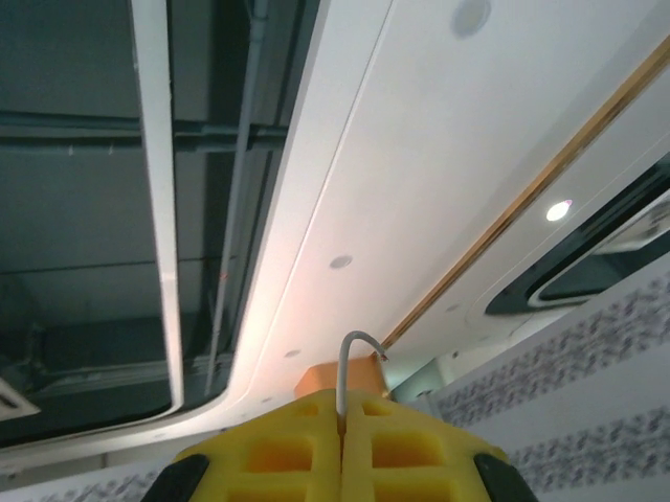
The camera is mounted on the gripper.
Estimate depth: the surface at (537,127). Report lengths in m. 1.99 metres
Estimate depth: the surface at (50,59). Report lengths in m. 1.67 metres
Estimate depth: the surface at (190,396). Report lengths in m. 4.05 metres
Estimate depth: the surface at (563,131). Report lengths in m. 2.08 metres
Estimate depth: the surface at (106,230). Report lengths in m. 2.87 metres
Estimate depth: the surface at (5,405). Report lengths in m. 3.02 metres
